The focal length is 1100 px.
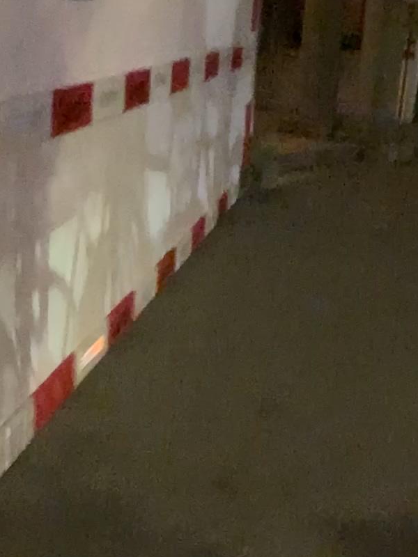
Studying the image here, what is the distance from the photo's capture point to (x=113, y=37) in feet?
14.3

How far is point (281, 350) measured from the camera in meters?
4.68

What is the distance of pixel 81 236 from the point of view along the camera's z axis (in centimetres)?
419

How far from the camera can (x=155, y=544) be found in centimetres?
299

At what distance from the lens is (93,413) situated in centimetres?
389

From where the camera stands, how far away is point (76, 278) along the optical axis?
420cm

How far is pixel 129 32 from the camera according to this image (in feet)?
15.1

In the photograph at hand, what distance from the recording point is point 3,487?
10.8ft

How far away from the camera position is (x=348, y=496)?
3.37 metres
